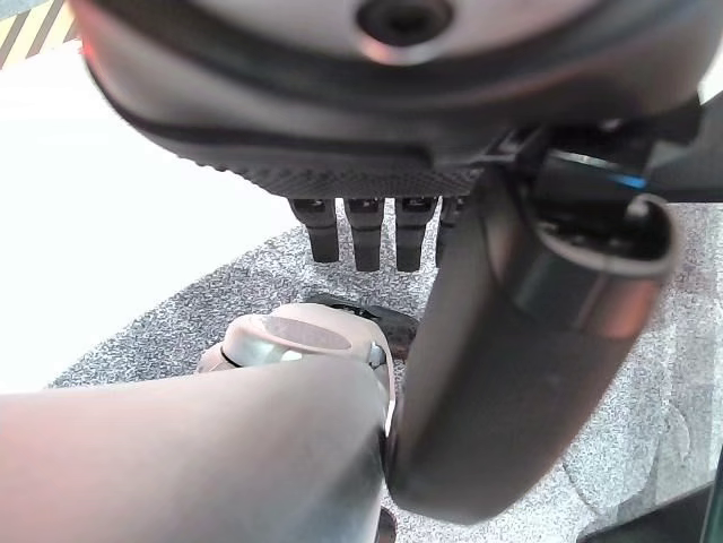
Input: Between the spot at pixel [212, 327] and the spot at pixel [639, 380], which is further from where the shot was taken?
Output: The spot at pixel [639, 380]
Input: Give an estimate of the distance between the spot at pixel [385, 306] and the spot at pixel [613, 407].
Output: 39.8 centimetres
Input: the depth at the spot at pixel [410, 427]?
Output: 7.8 centimetres
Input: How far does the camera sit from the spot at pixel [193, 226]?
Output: 48.4 centimetres
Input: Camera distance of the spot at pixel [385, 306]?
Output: 50.9 centimetres
